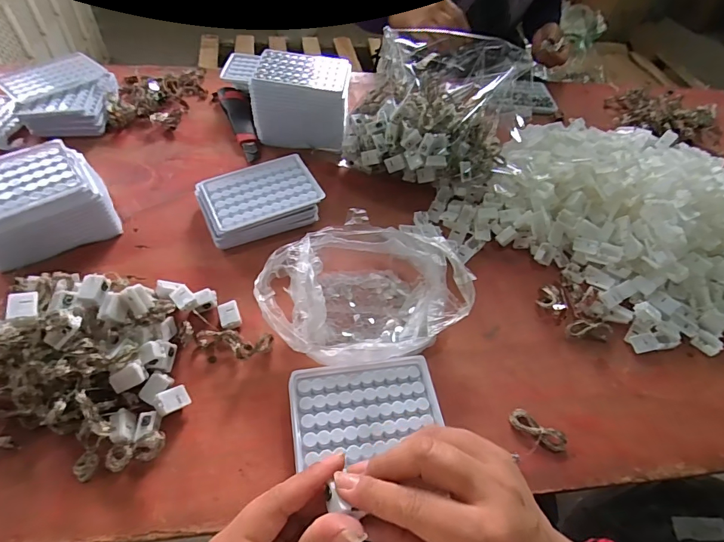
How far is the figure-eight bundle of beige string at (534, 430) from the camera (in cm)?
39.1
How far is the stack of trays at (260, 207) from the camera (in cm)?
51.7
